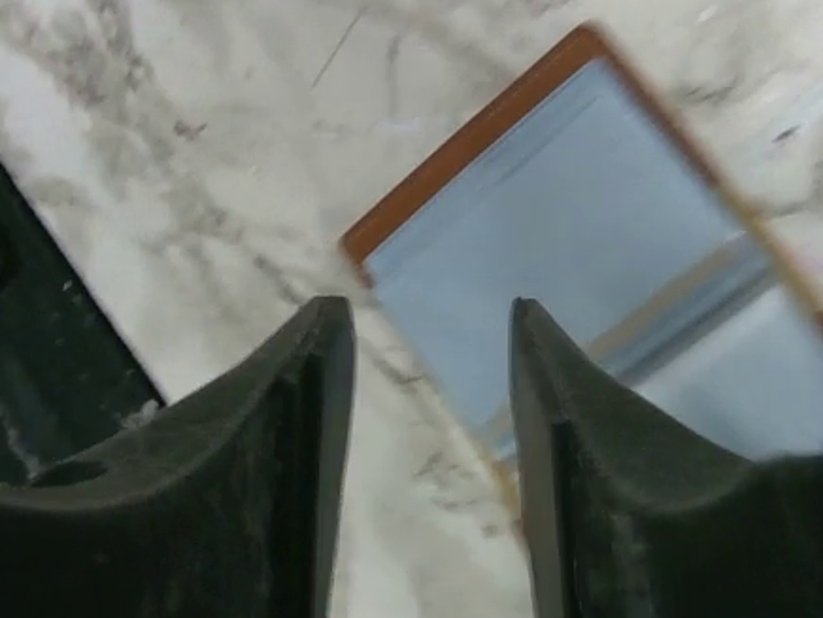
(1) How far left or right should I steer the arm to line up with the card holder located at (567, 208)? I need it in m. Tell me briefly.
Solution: Best guess: 0.036 metres right.
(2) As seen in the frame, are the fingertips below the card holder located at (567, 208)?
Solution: Yes.
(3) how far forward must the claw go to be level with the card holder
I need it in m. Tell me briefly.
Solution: Still 0.067 metres.
